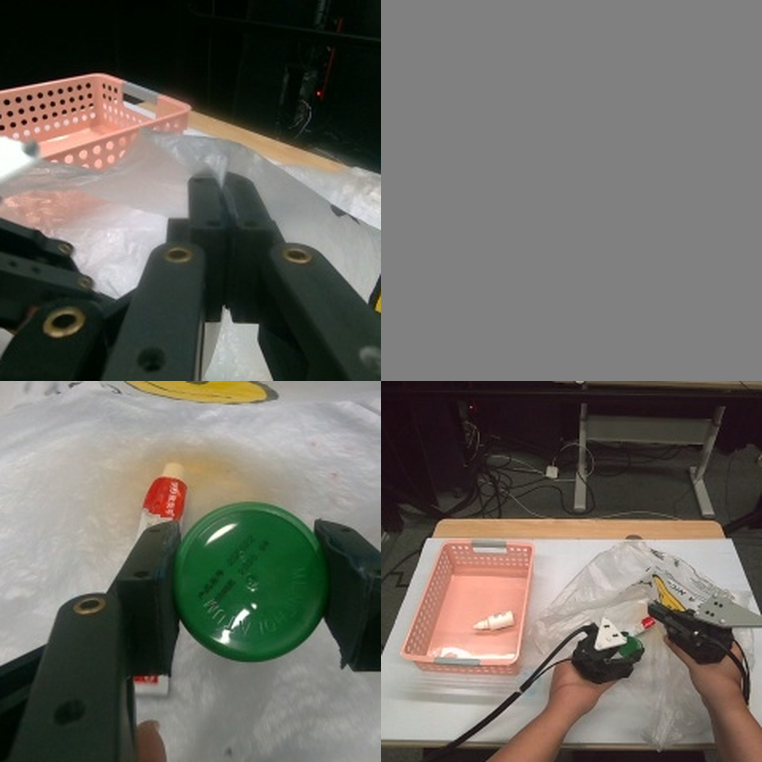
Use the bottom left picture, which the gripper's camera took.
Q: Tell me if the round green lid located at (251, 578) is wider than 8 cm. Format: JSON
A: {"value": false}
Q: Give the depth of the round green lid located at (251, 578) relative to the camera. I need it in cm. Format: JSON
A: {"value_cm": 8.2}
